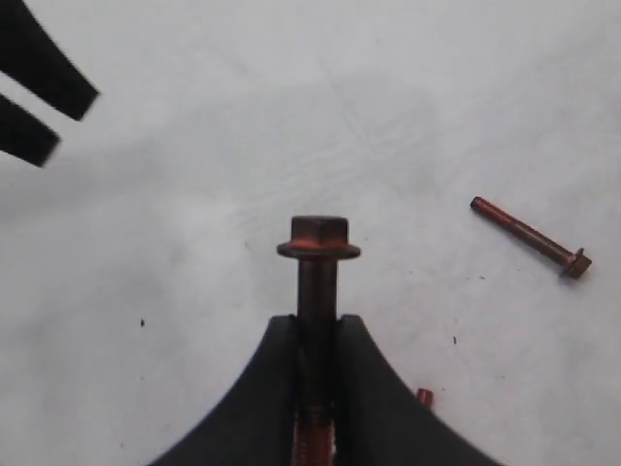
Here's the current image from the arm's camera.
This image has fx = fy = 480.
Measured point to point, the surface at <560, 129> and the surface at <74, 319> are 0.363 metres apart.
Relative to the camera, the surface at <97, 253> sits at a depth of 0.356 metres.
The z-distance from the camera to the surface at <74, 319> is 0.344 metres.
Measured from the camera, the surface at <445, 279> is 0.305 metres away.
Seen from the camera, the surface at <468, 324> lies at a depth of 0.295 metres.
The distance from the camera to the surface at <183, 39> is 0.400 metres.
In this image, the depth of the surface at <440, 235> is roughly 0.314 metres.
